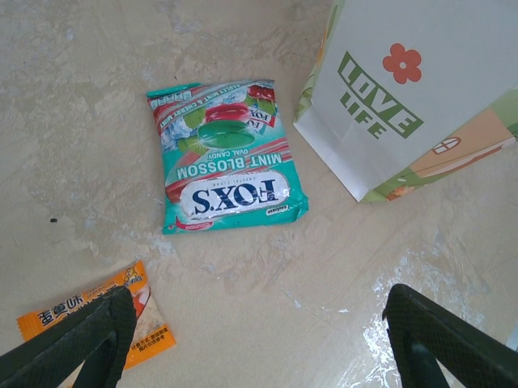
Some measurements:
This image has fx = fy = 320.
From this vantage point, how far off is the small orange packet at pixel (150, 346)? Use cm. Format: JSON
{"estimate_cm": 25.2}
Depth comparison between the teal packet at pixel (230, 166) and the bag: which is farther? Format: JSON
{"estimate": "teal packet"}
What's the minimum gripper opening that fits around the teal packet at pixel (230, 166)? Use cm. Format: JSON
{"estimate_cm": 11.8}
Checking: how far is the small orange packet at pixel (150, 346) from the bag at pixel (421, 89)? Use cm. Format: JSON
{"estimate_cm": 27.2}
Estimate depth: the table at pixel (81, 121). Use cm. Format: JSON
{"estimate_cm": 31.4}
